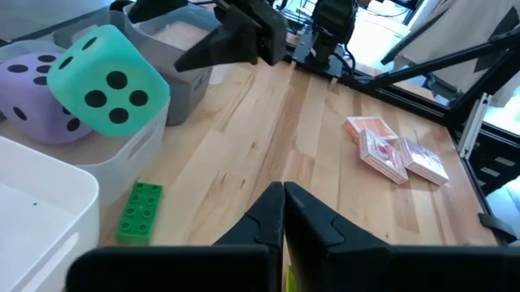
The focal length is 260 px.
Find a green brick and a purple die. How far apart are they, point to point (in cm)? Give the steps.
Green brick: at (141, 208), depth ~ 27.9 cm
Purple die: at (35, 113), depth ~ 27.5 cm
Difference in the image plane ~ 15.1 cm
Depth difference = 27.9 - 27.5 = 0.4 cm
Distance = sqrt(difference in the image plane**2 + depth difference**2) = sqrt(15.1**2 + 0.4**2) = 15.1 cm
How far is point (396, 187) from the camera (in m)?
0.441
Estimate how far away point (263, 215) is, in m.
0.074
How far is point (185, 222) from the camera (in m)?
0.301
